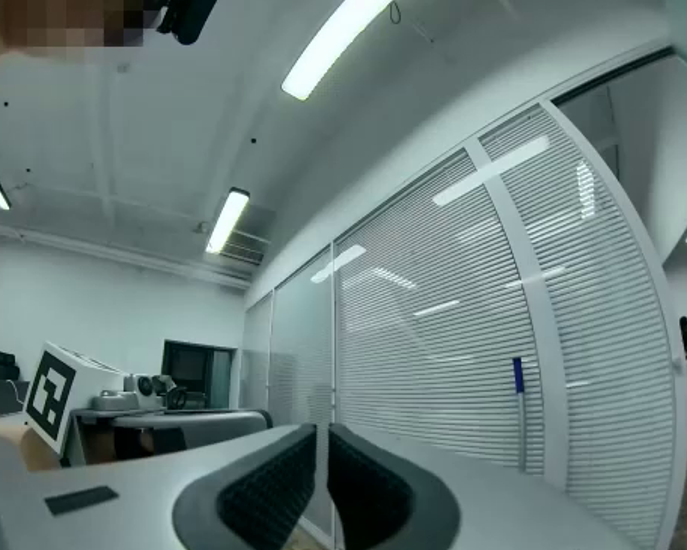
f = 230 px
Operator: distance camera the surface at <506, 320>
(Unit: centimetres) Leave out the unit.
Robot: 82
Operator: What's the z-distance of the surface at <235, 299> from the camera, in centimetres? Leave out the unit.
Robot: 390
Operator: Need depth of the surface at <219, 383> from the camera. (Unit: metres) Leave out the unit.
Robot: 3.39
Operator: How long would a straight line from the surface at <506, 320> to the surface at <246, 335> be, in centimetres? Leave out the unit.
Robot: 357
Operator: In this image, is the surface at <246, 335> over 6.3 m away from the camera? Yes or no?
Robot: No
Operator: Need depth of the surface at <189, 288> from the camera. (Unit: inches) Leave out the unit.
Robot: 135
